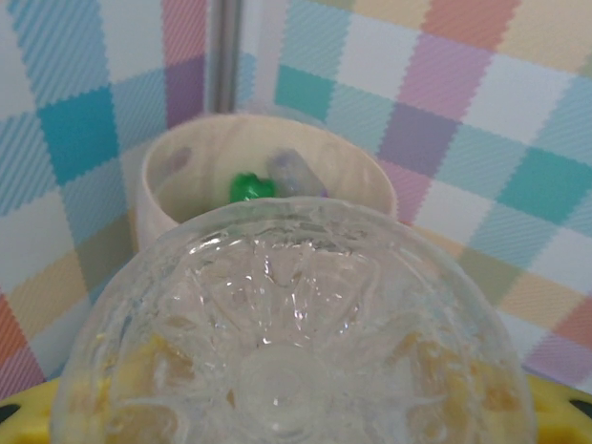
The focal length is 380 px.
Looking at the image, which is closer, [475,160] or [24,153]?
[24,153]

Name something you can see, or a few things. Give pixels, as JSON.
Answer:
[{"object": "clear bottle", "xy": [295, 365]}]

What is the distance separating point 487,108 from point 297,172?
252 millimetres

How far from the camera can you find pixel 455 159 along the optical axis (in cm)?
51.1

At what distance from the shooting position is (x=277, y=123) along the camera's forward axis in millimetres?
492

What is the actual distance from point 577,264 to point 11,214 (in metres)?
0.68

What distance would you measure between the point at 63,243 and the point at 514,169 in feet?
1.84

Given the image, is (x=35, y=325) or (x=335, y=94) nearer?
(x=35, y=325)

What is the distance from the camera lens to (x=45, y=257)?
40.7 centimetres

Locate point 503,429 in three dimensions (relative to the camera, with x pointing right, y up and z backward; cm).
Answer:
(3.2, -3.2, -5.8)

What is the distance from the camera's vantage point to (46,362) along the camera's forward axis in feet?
1.55

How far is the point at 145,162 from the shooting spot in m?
0.36

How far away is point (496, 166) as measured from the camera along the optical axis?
495 mm

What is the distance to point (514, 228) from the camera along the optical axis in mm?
528

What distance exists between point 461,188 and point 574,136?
0.457 ft

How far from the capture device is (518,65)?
428 millimetres

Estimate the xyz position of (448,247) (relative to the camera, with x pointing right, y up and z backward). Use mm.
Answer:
(237, -40, -586)

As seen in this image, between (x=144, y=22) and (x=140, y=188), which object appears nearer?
(x=140, y=188)
